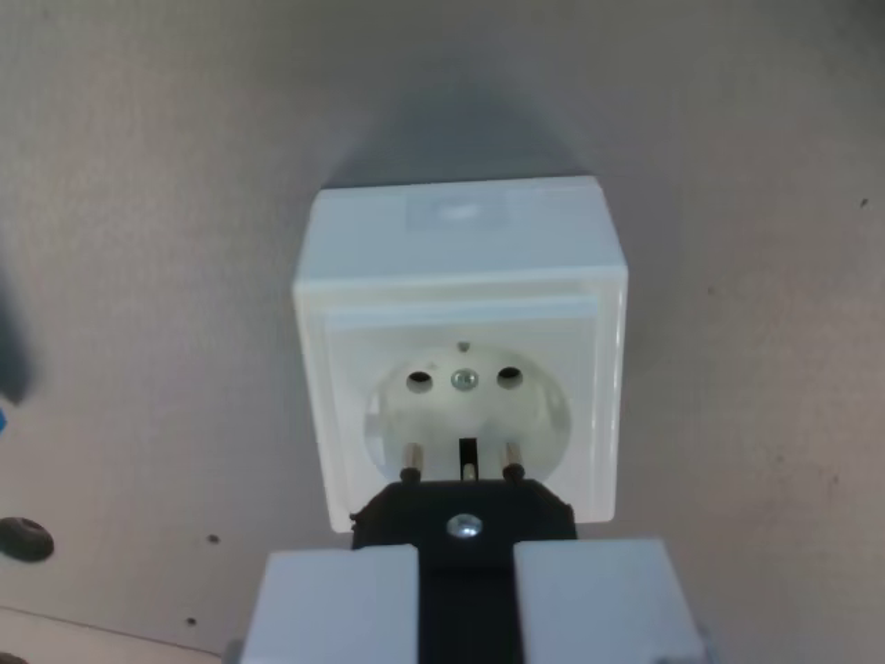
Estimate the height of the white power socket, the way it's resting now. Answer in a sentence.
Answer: Its top is 5.0 centimeters up.
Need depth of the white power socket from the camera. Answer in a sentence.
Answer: I'd say 15.1 centimeters.
